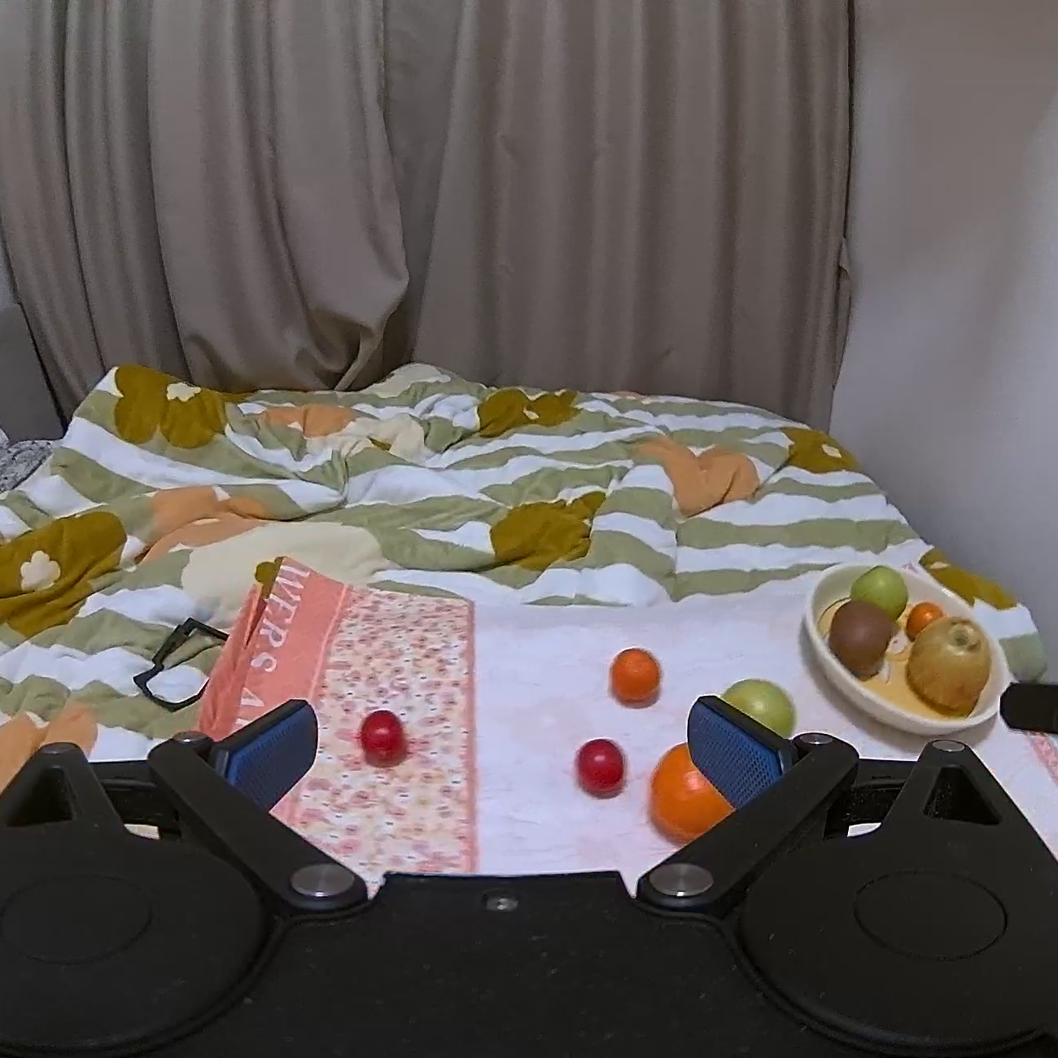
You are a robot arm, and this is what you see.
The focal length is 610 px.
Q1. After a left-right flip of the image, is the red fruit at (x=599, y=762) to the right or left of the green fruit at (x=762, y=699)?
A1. right

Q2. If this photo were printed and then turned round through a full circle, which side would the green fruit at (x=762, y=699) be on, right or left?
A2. right

